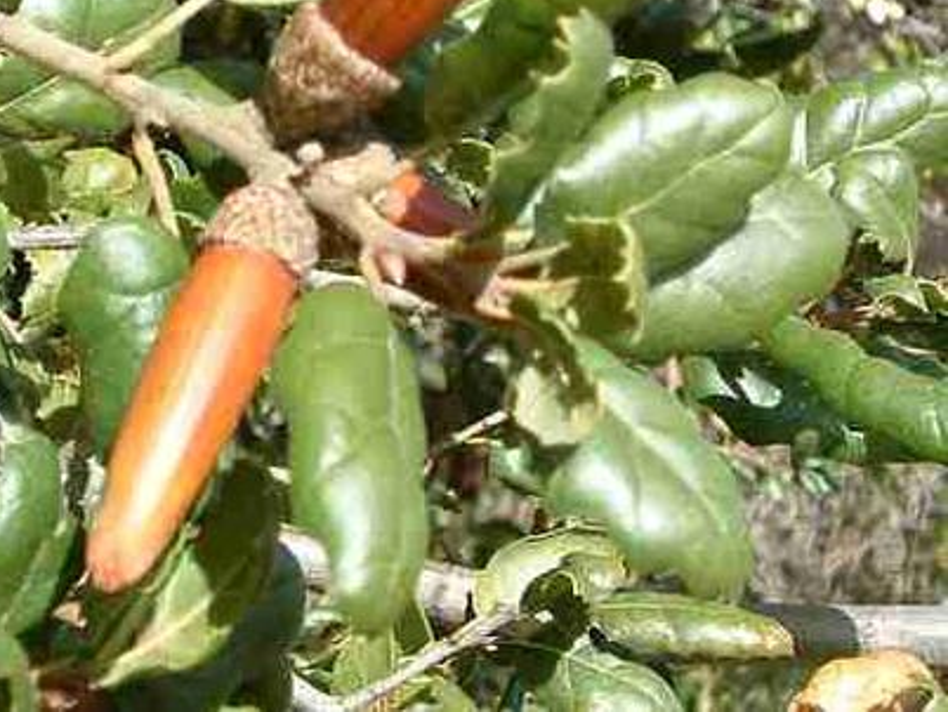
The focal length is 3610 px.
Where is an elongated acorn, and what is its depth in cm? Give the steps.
Location: (201, 378)
Edge pixels: (107, 590), (286, 189)
Apparent span = √((286 - 107)² + (590 - 189)²) = 439 px
Actual span ≈ 3.3 cm
Depth = focal length · actual span / apparent span = 3610 · 3.3 / 439 = 27.1 cm
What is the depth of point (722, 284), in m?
0.31
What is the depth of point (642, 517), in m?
0.29
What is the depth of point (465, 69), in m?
0.29
